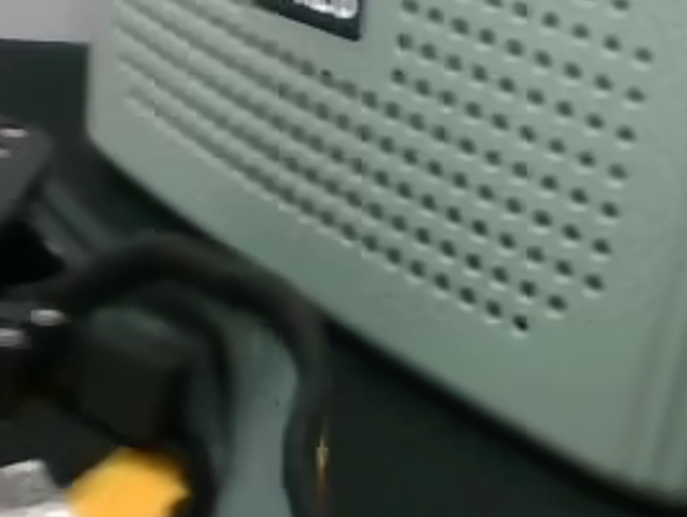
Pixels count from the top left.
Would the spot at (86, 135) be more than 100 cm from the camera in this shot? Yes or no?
No
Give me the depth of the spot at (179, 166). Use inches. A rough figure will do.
21
